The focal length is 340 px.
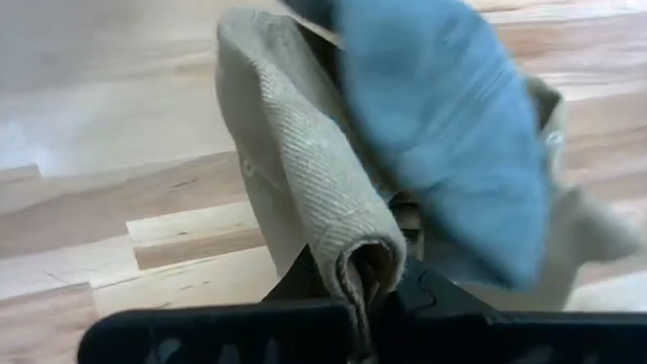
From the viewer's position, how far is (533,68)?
1.086 feet

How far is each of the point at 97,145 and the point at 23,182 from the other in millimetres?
59

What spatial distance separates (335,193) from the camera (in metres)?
0.078

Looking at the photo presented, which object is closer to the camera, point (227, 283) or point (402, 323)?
point (402, 323)

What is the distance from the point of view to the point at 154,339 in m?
0.035

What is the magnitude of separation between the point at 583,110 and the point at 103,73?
0.450 meters

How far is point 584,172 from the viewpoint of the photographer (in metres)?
0.370

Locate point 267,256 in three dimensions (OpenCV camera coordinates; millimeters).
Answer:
(-51, 68, 313)

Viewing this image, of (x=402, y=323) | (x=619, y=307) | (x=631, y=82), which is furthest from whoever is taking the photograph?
(x=619, y=307)

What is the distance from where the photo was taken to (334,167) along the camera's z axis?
82mm

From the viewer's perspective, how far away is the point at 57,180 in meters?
0.265

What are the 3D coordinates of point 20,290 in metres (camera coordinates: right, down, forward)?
(-0.242, 0.087, 0.277)

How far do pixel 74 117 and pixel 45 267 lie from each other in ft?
0.406

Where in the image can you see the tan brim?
(355, 252)

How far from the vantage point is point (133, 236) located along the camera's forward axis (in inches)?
11.25

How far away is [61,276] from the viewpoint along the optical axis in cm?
28.1

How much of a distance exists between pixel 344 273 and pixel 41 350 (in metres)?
0.348

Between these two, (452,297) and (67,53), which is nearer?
(452,297)
